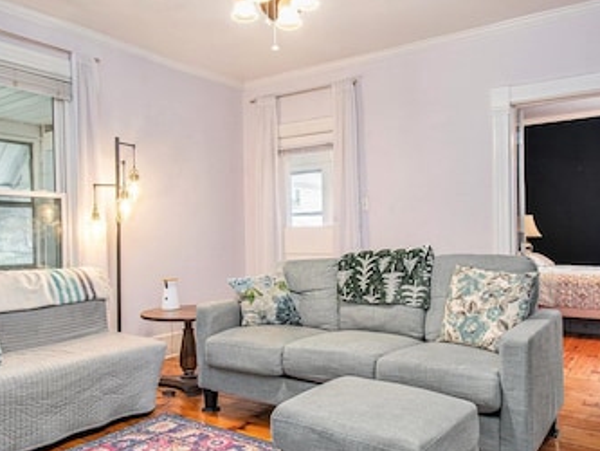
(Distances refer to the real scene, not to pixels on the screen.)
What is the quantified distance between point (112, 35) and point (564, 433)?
4.07 metres

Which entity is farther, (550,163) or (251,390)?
(550,163)

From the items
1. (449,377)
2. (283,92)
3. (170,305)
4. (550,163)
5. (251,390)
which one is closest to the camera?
(449,377)

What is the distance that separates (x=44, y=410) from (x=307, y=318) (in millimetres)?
1571

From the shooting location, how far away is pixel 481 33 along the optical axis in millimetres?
4100

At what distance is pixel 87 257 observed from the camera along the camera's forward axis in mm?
3990

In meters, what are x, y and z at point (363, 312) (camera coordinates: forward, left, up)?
(3.35, -0.39, -0.54)

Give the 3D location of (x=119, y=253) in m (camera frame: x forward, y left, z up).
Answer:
(4.14, 1.36, -0.21)

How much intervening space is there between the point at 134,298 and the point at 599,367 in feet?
12.1

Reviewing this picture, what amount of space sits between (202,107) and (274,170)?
0.89m

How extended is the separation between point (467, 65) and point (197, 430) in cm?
325

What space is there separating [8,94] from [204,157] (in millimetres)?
1761

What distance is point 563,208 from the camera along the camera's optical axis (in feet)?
22.5

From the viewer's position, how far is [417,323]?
3155 mm

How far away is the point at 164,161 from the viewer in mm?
4687

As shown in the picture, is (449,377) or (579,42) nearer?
(449,377)

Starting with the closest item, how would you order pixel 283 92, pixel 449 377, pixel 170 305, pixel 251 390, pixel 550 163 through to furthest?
pixel 449 377, pixel 251 390, pixel 170 305, pixel 283 92, pixel 550 163

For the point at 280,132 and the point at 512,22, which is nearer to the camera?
the point at 512,22

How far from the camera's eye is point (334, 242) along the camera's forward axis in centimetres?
494

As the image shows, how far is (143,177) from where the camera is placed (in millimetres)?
4494

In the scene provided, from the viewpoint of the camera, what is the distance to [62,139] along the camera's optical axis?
3965 millimetres

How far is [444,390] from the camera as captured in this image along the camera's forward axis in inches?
95.4

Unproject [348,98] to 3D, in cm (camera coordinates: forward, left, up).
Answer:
(475, -43, 113)
